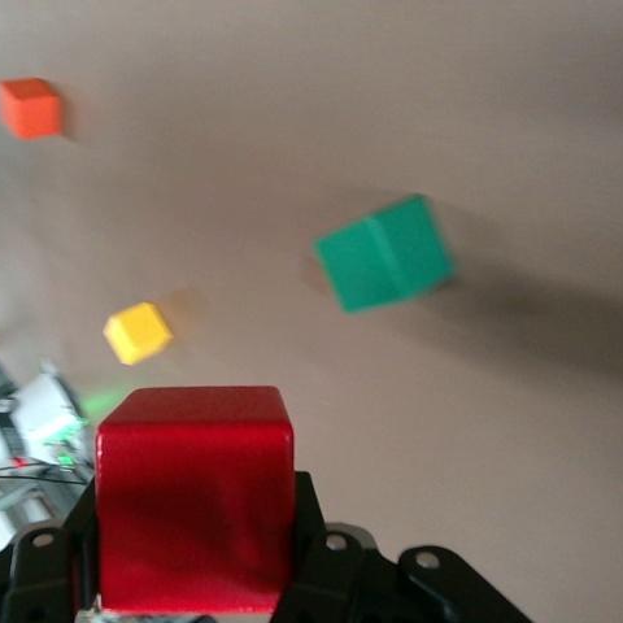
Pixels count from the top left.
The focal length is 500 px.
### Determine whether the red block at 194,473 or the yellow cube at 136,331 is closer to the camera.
It looks like the red block is nearer.

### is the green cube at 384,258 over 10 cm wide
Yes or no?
no

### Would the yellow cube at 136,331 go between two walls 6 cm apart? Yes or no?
no

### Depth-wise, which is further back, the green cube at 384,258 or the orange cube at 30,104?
The orange cube is the farther one.

